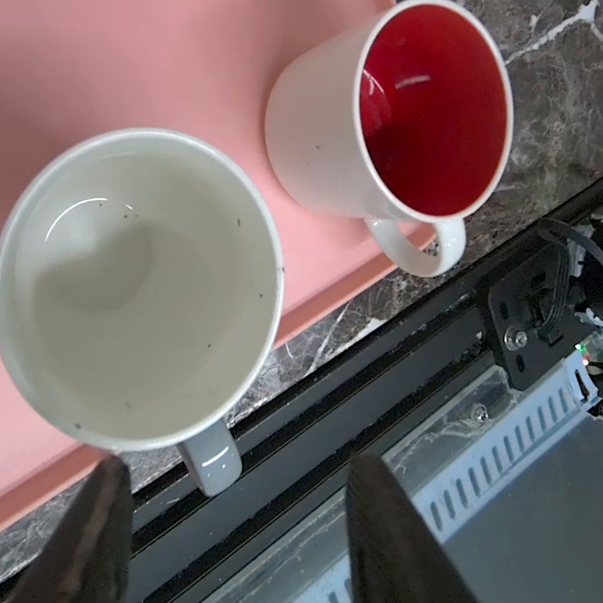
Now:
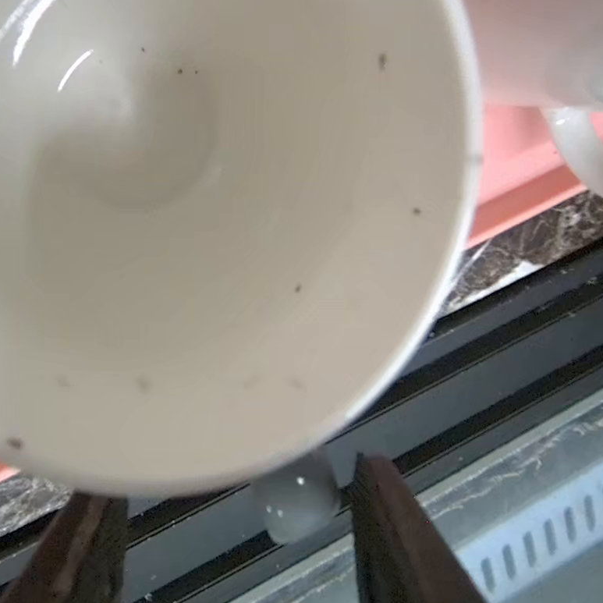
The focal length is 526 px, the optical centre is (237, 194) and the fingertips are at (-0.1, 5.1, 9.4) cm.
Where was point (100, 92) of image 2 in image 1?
[73, 237]
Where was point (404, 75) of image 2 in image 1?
[249, 231]
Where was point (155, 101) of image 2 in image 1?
[110, 239]
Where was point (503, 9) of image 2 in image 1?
[321, 167]
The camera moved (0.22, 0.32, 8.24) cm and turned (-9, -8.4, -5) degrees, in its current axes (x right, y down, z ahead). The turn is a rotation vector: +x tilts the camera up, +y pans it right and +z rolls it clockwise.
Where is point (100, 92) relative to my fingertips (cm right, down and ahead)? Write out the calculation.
In image 1: (73, 237)
Lens distortion: small
With the camera's turn undone = (73, 237) rotated by (9, 8.4, 5) degrees = (155, 143)
Parallax in x = 155 − 100 = 55 px
Pixels from centre = 155 − 237 = -82 px
Depth = (focal length × move right − pixels from centre × move ahead) ÷ parallax = (526 × 0.22 − (-82) × 8.24) ÷ 55 = (115.72 − (-675.68)) ÷ 55 = 791.4 ÷ 55 = 14.4 cm
Right of the camera ≈ -3.8 cm
Down from the camera ≈ -2.6 cm
Offset = (right, down, depth) − fingertips = (-3.8, -2.6, 14.4) − (-0.1, 5.1, 9.4) = (-3.7, -7.7, 5.0) cm
Would closing now pinch that exact spot? no
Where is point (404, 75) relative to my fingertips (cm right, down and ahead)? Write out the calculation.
In image 1: (249, 231)
Lens distortion: small
With the camera's turn undone = (249, 231) rotated by (9, 8.4, 5) degrees = (327, 152)
Parallax in x = 327 − 404 = -77 px
Pixels from centre = 327 − 237 = 90 px
Depth = (focal length × move right − pixels from centre × move ahead) ÷ parallax = (526 × 0.22 − 90 × 8.24) ÷ (-77) = (115.72 − 741.6) ÷ (-77) = -625.88 ÷ (-77) = 8.1 cm
Right of the camera = (x − centre x) × depth ÷ focal length = (404 − 237) × 8.1 ÷ 526 = 2.6 cm
Down from the camera = (y − centre y) × depth ÷ focal length = (75 − 194) × 8.1 ÷ 526 = -1.8 cm
Offset = (right, down, depth) − fingertips = (2.6, -1.8, 8.1) − (-0.1, 5.1, 9.4) = (2.7, -6.9, -1.3) cm
Would closing now pinch that exact spot? no
